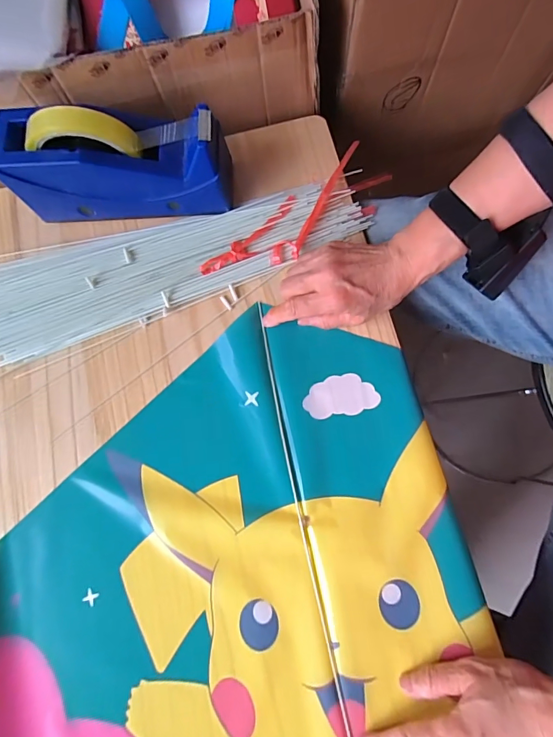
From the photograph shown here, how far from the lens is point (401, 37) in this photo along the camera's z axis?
394 millimetres

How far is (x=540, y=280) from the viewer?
15.51 inches

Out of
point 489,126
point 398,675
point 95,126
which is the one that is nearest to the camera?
point 95,126

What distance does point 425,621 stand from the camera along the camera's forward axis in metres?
0.38

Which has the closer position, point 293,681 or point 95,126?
point 95,126

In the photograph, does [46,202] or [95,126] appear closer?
[95,126]

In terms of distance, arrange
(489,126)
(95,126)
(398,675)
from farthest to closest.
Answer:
(489,126)
(398,675)
(95,126)

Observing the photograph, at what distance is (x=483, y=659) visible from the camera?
35.1cm

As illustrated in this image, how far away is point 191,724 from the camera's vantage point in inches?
14.91

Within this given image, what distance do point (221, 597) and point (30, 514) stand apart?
0.618 feet

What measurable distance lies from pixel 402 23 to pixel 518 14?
132mm

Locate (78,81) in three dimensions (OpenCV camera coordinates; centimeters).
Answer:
(-18.7, -27.7, 36.7)

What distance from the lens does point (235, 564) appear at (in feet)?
1.27

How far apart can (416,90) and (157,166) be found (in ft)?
1.14

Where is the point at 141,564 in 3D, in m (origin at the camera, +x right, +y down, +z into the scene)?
(-0.117, 0.164, 0.394)

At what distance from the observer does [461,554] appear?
382 mm

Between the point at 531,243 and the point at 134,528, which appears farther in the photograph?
the point at 134,528

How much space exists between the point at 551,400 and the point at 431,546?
9.59 inches

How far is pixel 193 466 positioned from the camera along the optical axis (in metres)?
0.40

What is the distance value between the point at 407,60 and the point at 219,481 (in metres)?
0.49

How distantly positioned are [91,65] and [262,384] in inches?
13.28

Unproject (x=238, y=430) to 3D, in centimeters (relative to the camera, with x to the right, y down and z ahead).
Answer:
(-3.4, 5.1, 40.4)

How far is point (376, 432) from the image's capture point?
398 mm
